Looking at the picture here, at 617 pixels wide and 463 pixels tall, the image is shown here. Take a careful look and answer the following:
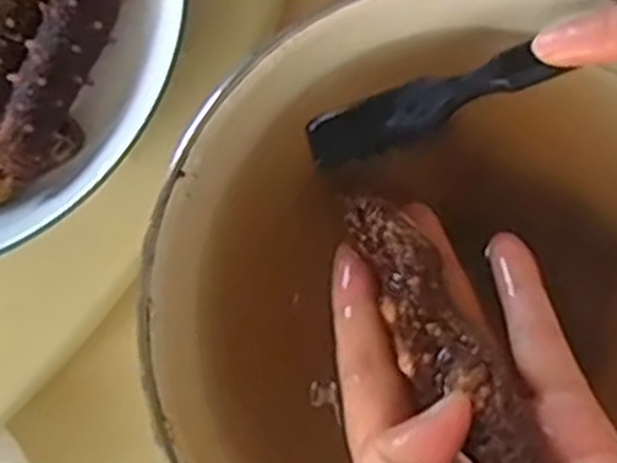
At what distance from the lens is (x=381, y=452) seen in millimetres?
241

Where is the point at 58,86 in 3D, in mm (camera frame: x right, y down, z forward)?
(-80, -47, 281)

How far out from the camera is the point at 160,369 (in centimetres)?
26.3

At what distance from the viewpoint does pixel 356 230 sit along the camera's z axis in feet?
0.911

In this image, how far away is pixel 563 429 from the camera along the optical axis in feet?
0.819

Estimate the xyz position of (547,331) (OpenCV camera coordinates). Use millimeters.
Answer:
(71, 29, 262)

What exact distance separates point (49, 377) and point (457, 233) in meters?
0.158

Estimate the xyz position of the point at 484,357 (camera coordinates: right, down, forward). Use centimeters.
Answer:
(5.0, 3.5, 25.2)

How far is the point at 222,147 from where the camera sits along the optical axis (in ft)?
0.893

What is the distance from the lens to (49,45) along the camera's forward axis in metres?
0.281

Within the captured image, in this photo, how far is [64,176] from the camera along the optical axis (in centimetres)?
30.0

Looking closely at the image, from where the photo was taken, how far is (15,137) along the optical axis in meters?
0.272

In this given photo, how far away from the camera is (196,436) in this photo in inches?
10.38
